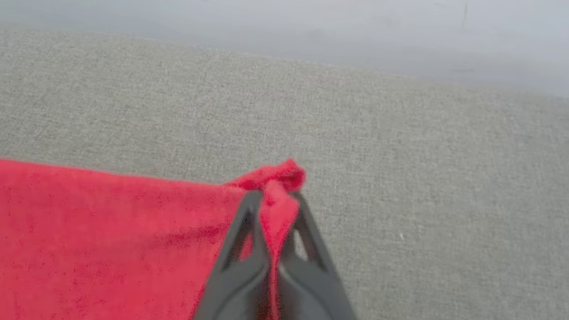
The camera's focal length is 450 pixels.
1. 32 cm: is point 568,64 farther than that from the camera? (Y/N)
Y
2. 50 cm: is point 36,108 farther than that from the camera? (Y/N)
N
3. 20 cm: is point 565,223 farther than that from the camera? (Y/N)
Y
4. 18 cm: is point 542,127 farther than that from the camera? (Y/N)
Y
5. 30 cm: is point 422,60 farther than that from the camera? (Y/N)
Y
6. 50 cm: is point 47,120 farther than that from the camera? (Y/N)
N
